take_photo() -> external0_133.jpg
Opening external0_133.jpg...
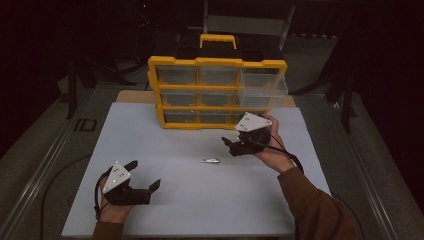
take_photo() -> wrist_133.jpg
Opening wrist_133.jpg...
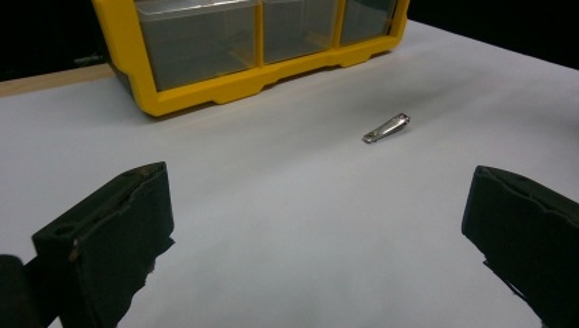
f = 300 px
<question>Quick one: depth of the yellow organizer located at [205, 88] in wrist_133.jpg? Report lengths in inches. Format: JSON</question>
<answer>{"result_in": 11.7}</answer>
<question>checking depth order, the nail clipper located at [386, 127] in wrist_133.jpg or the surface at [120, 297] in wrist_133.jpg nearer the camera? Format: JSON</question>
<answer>{"result": "surface at [120, 297] in wrist_133.jpg"}</answer>
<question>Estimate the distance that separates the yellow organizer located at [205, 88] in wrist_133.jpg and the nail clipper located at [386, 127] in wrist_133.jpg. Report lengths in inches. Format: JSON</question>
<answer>{"result_in": 7.3}</answer>
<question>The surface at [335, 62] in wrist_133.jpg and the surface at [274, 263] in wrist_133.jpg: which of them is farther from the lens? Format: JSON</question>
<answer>{"result": "surface at [335, 62] in wrist_133.jpg"}</answer>
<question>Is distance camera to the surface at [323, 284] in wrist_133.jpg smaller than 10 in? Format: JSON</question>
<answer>{"result": true}</answer>
